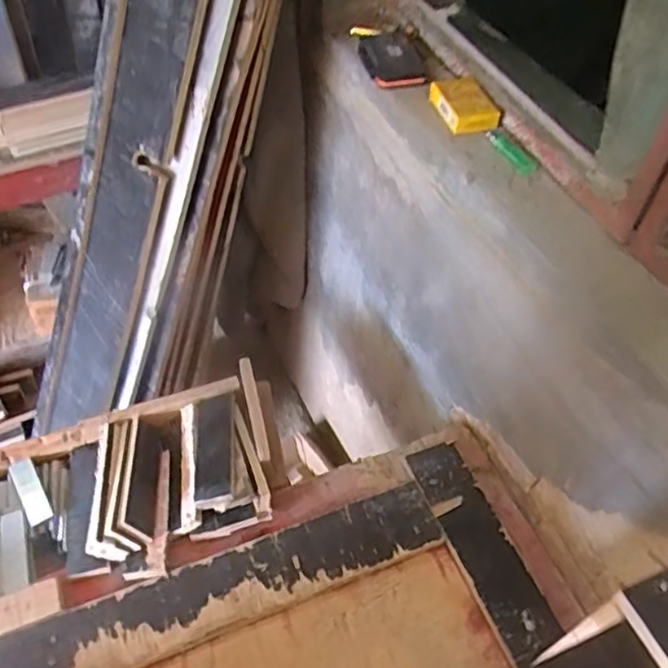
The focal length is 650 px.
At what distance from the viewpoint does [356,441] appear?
1365 mm

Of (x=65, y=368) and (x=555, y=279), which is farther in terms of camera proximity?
(x=65, y=368)

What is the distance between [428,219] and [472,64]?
24.0 cm

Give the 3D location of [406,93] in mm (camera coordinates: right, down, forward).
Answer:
(97, -321, 867)

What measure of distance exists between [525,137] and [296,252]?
65.6cm

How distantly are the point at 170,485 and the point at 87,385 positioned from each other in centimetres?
41.7

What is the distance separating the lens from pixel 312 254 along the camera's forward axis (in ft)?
4.272

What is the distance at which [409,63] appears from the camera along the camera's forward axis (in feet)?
3.095

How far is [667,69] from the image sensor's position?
610mm

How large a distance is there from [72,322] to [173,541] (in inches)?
20.62

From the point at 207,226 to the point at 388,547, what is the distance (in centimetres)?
56.1

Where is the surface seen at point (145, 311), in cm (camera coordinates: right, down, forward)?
(-30.7, -3.6, 105.6)

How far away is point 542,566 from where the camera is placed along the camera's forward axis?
804 millimetres

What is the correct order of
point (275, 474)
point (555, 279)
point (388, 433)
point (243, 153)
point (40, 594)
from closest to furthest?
point (555, 279), point (40, 594), point (275, 474), point (243, 153), point (388, 433)

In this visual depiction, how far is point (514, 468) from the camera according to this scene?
0.845 metres

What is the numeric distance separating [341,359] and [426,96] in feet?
2.019

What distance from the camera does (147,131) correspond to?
0.942 m

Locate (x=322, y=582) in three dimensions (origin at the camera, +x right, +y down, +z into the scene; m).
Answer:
(-0.014, 0.295, 0.770)

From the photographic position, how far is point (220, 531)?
2.665 ft

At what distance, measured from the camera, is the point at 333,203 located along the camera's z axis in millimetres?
1165

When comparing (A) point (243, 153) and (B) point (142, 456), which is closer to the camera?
(B) point (142, 456)

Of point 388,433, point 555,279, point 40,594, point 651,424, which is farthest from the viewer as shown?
point 388,433

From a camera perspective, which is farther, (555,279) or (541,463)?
(541,463)
